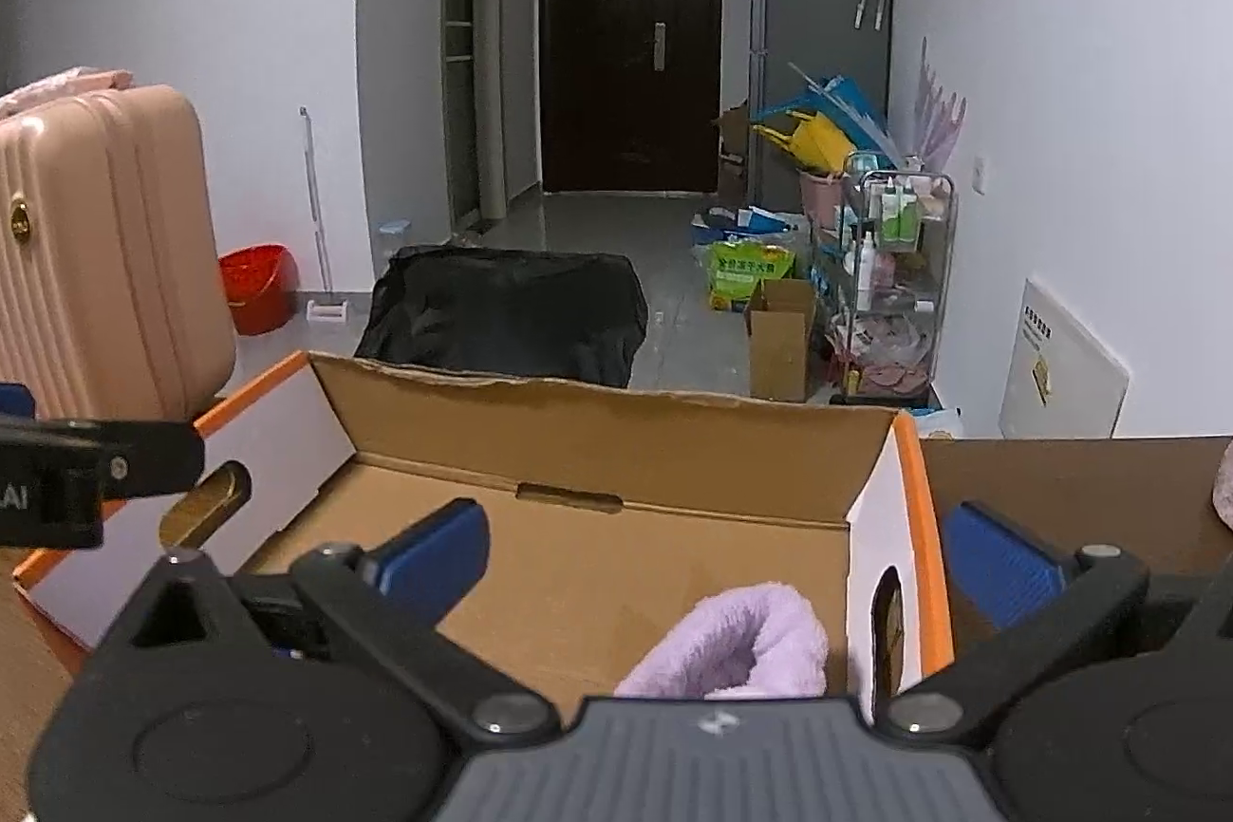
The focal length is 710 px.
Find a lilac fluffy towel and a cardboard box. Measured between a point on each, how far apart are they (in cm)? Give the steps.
Lilac fluffy towel: pixel (748, 642), depth: about 21.8 cm
Cardboard box: pixel (779, 316), depth: about 197.2 cm
Gap across the image: about 22.4 cm
Depth gap = 197.2 - 21.8 = 175.4 cm
Total distance = sqrt(gap across the image^2 + depth gap^2) = sqrt(22.4^2 + 175.4^2) = 176.8 cm
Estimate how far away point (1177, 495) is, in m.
0.360
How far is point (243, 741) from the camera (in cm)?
4.3
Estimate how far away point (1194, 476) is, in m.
0.378
